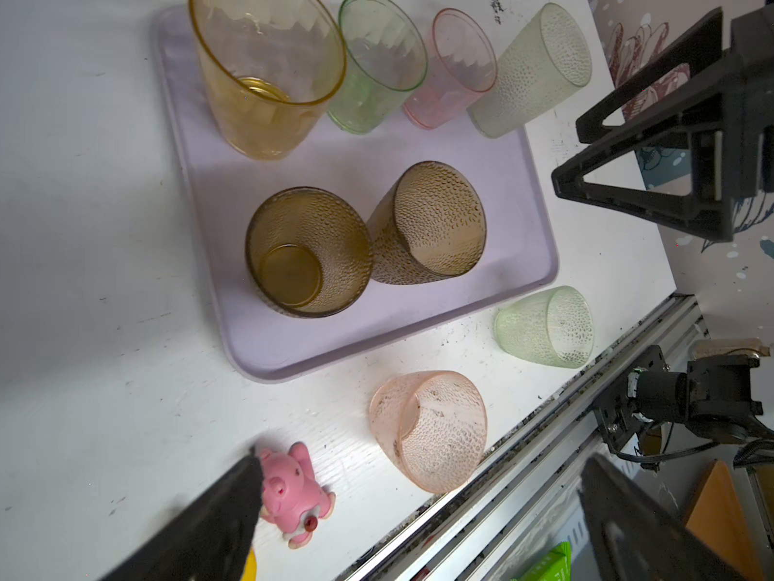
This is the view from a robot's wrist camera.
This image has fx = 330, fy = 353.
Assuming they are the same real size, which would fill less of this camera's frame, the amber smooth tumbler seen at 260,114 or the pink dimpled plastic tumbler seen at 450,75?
the pink dimpled plastic tumbler
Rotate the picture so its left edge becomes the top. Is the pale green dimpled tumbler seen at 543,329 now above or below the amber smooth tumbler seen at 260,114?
below
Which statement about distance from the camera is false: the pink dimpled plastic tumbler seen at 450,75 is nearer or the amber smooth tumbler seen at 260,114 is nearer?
the pink dimpled plastic tumbler is nearer
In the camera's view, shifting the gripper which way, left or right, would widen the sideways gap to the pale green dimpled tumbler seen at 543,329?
left
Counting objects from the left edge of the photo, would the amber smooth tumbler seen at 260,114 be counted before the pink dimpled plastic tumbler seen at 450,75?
yes
